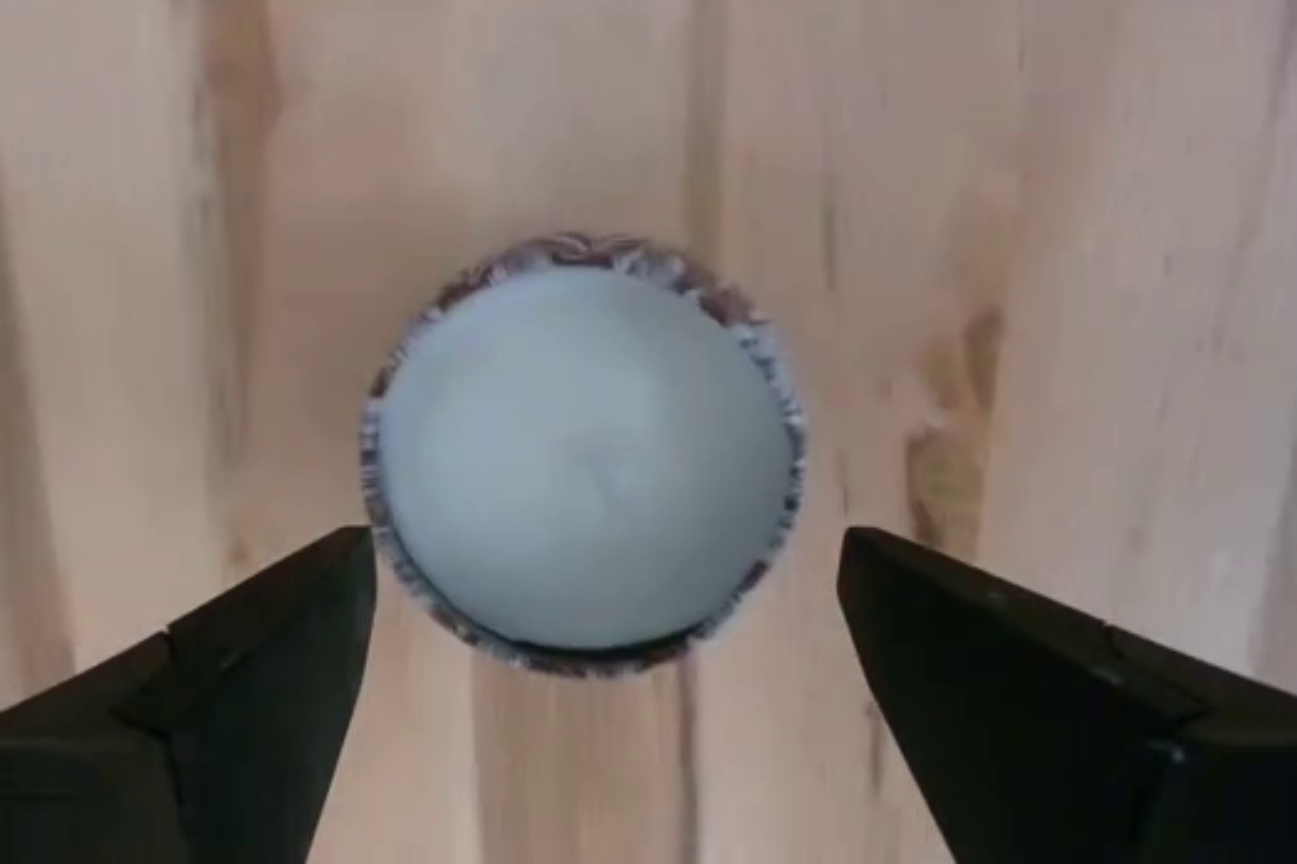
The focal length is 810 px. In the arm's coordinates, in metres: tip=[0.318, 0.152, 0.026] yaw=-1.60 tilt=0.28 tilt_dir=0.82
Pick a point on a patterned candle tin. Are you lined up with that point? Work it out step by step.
Patterned candle tin: at (582, 459)
Going straight down, the gripper lands at: (629, 544)
Error right in the image ~ -0.006 m
Error up in the image ~ 0.013 m
Image right, in the arm's axes = (cos(yaw), sin(yaw)) = (cos(-1.60), sin(-1.60)) = (-0.029, -1.000)
Image up, in the arm's axes = (-sin(yaw), cos(yaw)) = (1.000, -0.029)
Move = error right * image right + error up * image up = -0.006 * (-0.029, -1.000) + 0.013 * (1.000, -0.029) = (0.013, 0.006) m
New position = tip + move = (0.318, 0.152) + (0.013, 0.006) = (0.331, 0.158) m
Distance to move = sqrt(0.013**2 + 0.006**2) = 0.014 m
Lined up (within 0.02 m)? 0.014 < 0.02, so yes
